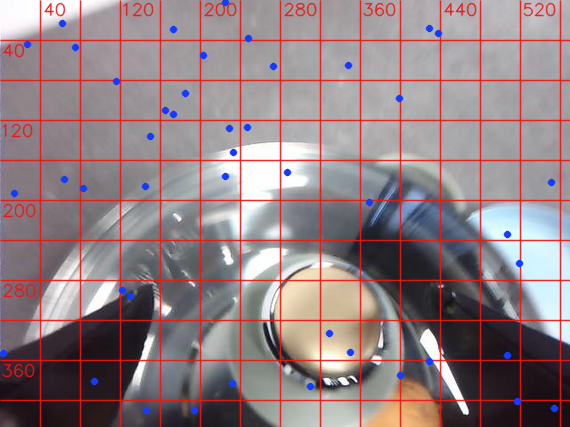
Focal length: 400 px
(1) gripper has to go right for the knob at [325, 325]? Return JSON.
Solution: {"result": true}
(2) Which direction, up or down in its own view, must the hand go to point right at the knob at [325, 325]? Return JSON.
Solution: {"result": "down"}
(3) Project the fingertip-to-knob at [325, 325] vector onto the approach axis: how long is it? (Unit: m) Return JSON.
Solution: {"result_m": 0.006}
